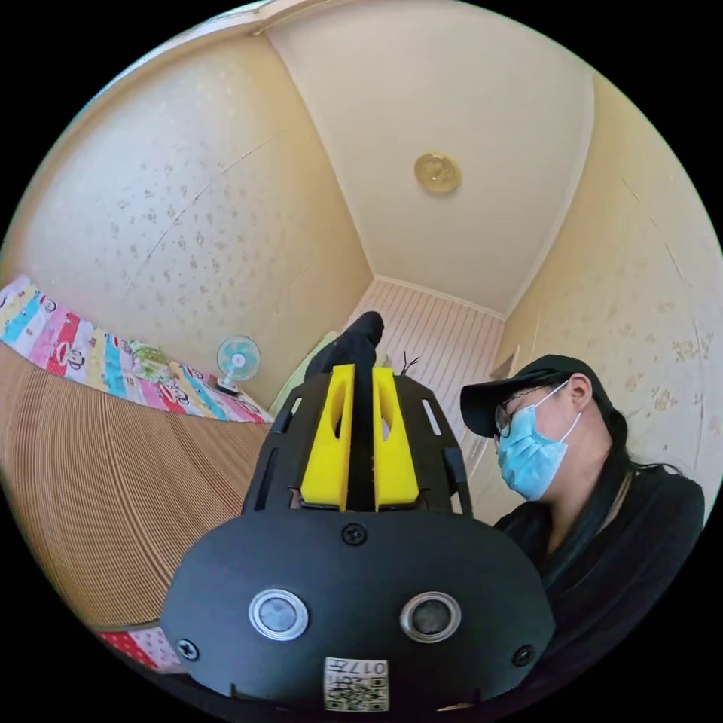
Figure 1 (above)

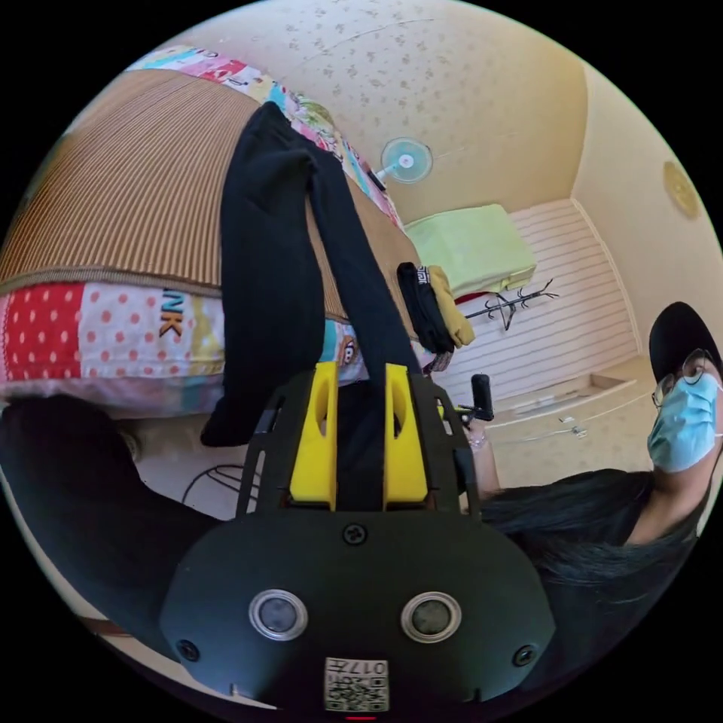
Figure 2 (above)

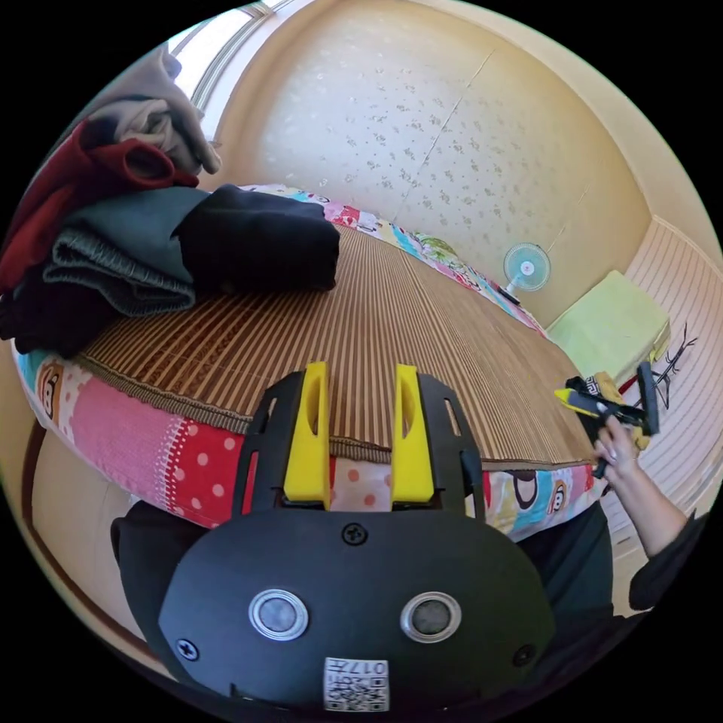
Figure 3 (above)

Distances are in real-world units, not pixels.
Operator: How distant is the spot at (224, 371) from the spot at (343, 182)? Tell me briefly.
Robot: Around 6.6 feet, point to point.
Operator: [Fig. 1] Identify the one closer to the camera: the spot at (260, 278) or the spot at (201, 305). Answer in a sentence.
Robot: It's the spot at (201, 305).
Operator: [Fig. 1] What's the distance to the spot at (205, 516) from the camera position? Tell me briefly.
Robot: 1.7 feet.
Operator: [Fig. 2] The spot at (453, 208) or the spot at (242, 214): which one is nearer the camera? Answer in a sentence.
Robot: The nearer one is the spot at (242, 214).
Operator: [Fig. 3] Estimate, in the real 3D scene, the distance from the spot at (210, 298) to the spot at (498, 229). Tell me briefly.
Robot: 7.8 feet or so.
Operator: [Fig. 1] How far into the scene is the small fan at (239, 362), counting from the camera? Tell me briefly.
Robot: 6.6 feet.
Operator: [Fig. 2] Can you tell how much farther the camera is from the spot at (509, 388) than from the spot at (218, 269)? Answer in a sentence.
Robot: Depth difference is 8.4 feet.
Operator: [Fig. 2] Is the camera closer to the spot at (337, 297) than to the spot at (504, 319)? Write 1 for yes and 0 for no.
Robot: 1
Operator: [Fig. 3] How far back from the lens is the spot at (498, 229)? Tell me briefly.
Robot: Around 5.2 feet.
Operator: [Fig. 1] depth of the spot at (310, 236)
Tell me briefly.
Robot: Estimated at 8.3 feet.
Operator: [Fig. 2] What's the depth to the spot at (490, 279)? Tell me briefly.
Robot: About 7.7 feet.
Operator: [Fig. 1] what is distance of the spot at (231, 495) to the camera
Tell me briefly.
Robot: Somewhere near 2.4 feet.
